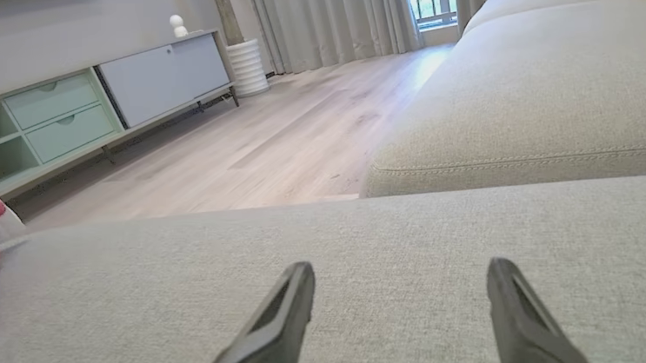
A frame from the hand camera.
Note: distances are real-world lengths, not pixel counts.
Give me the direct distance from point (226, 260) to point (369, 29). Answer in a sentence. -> The segment joining point (226, 260) and point (369, 29) has a length of 3.61m.
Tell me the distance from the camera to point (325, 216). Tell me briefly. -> The distance between the lens and point (325, 216) is 0.33m.
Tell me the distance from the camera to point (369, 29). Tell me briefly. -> From the viewpoint of this photo, point (369, 29) is 3.65m away.
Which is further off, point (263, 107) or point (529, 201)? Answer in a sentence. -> Of point (263, 107) and point (529, 201), the camera is farther from point (263, 107).
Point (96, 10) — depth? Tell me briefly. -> The estimated depth of point (96, 10) from the camera is 2.74m.
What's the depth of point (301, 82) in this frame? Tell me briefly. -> Measured from the camera, point (301, 82) is 3.41m away.
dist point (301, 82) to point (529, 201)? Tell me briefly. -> The distance of point (301, 82) from point (529, 201) is about 3.24m.
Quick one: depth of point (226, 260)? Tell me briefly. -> Along the camera's viewing axis, point (226, 260) is 0.30m out.
